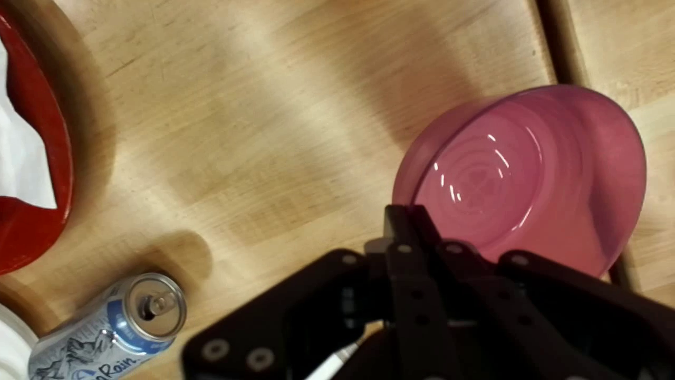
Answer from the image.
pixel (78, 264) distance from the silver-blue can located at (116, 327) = 3.5 inches.
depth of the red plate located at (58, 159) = 10.2 inches.
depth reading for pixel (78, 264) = 12.8 inches.
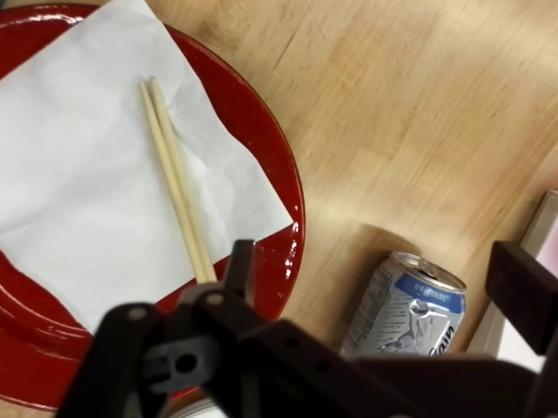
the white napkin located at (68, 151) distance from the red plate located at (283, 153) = 5.1 inches.
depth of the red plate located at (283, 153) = 10.3 inches.
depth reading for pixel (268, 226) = 10.9 inches.
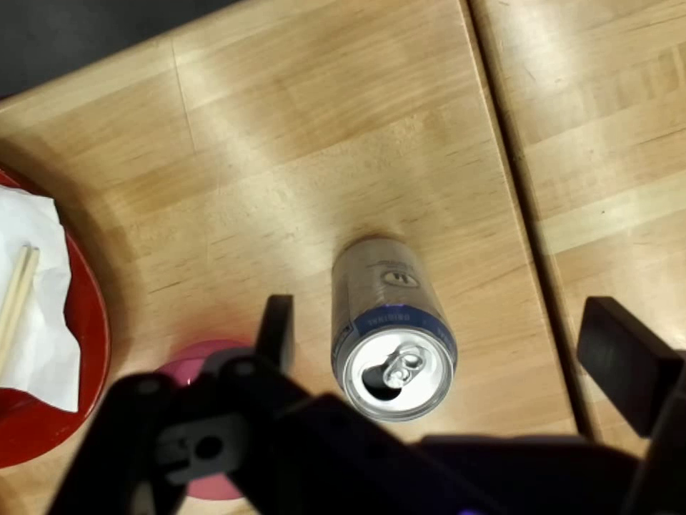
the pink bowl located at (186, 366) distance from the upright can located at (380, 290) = 7.1 inches.
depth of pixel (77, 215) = 13.8 inches.
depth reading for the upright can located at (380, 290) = 10.9 inches.
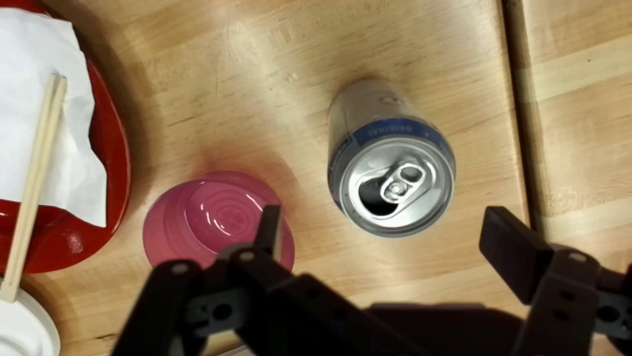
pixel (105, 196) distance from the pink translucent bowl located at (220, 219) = 3.6 inches.
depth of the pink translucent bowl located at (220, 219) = 12.7 inches.
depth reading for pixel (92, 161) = 11.3 inches.
